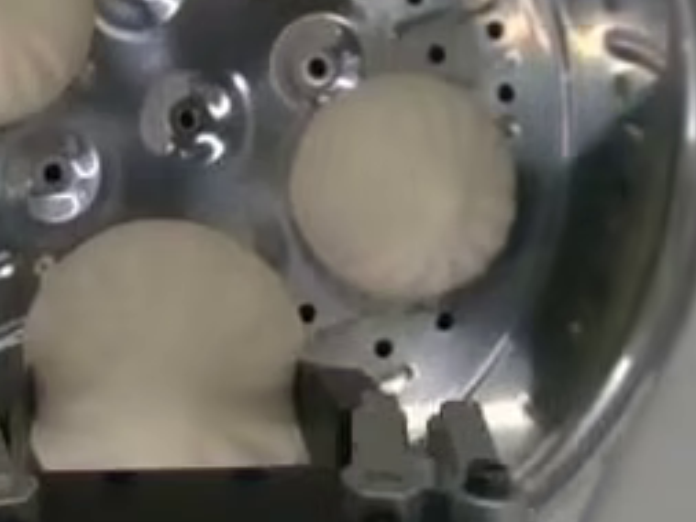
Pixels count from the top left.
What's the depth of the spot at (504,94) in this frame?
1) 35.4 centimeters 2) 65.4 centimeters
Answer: 1
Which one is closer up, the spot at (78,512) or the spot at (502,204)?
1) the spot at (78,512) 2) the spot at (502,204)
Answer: 1
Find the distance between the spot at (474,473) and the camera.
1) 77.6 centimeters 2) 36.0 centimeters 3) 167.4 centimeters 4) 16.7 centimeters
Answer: 4
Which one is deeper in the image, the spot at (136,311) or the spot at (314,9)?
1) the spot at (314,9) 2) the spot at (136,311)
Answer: 1
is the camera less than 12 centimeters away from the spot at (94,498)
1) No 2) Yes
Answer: 1
